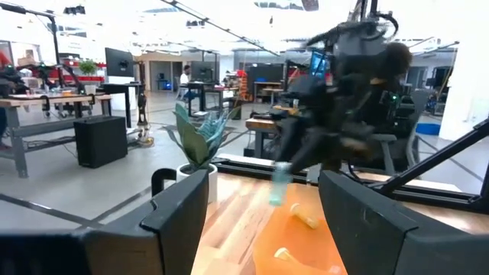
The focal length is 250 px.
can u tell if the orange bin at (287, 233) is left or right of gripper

Right for the orange bin at (287, 233).

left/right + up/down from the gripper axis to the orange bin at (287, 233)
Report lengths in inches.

Move the gripper 2.8 inches to the right and 11.5 inches down.

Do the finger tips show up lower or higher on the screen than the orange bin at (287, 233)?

In the picture, the finger tips appear higher than the orange bin at (287, 233).

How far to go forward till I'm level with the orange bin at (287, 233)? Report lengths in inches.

It's 12.1 inches.

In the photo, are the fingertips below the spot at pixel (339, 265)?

No.

